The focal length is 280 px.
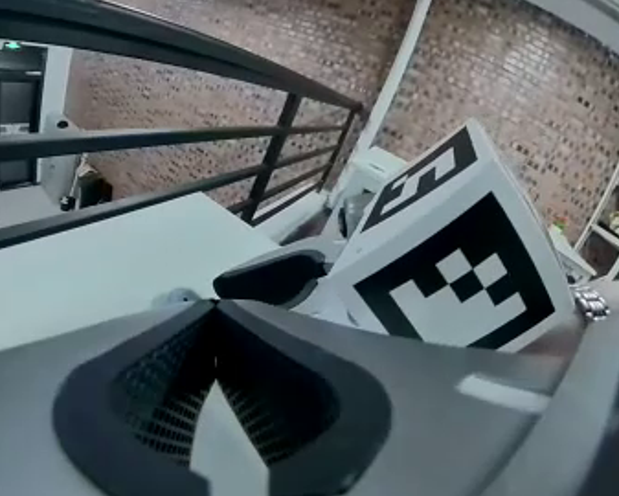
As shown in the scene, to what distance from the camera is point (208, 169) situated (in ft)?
10.176

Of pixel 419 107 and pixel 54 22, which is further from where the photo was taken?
pixel 419 107

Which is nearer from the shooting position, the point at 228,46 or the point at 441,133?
the point at 228,46

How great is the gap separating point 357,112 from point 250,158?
48.54 inches

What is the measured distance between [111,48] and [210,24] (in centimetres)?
316.2

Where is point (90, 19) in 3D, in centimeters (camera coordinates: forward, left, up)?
(19.7, 26.6, 28.6)

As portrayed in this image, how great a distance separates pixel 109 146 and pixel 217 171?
2.893 meters

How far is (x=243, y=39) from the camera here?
2347 mm

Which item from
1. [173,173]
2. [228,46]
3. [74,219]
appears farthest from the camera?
[173,173]

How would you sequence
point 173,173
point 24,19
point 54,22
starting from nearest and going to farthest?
point 24,19 → point 54,22 → point 173,173

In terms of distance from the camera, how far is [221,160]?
3000 millimetres

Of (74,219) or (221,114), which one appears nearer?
(74,219)

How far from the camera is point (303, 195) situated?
2.181 m

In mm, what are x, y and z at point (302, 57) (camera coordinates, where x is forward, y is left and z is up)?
(2296, -31, 1787)

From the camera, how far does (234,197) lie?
3083mm

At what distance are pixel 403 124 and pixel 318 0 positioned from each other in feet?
4.632

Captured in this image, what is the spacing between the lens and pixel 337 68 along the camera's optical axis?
2265mm

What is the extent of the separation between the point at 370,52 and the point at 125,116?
140.90 inches

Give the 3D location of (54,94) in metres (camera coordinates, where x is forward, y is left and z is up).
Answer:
(3.394, 5.036, 2.880)

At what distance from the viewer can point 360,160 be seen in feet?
3.625

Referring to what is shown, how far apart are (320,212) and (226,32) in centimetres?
223.3

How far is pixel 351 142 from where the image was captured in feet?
8.245

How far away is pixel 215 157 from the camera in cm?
300.7
